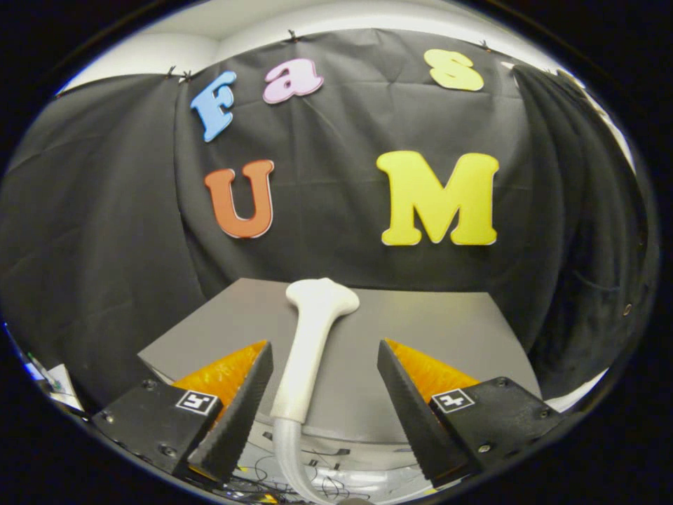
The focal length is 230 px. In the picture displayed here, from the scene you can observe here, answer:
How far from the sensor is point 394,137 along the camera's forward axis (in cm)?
58.4

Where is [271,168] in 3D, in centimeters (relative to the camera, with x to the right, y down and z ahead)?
(-21.9, -33.0, 70.3)

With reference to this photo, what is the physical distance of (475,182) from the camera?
22.28 inches

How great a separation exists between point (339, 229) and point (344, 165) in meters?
0.233

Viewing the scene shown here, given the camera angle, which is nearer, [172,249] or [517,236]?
[517,236]

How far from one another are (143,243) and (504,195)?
1.265m

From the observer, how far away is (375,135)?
0.596 meters

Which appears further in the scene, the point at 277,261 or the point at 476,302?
the point at 277,261

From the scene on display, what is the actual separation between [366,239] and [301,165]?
34.7 cm

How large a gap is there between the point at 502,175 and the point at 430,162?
0.258m

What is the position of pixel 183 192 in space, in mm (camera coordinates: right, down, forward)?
(-622, -286, 736)

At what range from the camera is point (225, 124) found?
2.162 ft

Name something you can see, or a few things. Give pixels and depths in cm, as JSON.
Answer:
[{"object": "grey counter", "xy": [434, 323], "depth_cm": 29.0}]

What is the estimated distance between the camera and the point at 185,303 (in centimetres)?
79.6

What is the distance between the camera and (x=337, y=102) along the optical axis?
1.884 feet

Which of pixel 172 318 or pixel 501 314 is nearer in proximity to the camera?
pixel 501 314

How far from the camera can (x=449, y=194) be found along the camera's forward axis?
602 millimetres

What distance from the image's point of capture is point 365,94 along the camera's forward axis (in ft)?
1.786
